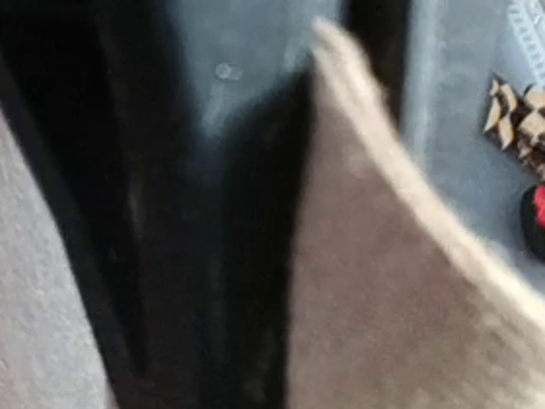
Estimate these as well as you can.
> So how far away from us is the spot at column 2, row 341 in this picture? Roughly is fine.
12in
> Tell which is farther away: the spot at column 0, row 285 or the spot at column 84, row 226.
The spot at column 0, row 285
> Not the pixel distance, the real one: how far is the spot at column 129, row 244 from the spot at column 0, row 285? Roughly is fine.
11in
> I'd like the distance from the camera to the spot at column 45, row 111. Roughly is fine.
3in
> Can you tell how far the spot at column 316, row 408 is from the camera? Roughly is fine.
2in
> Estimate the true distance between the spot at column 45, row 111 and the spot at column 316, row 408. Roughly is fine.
2in
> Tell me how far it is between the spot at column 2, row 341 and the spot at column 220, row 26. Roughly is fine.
12in
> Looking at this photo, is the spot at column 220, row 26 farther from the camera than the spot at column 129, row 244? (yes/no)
No
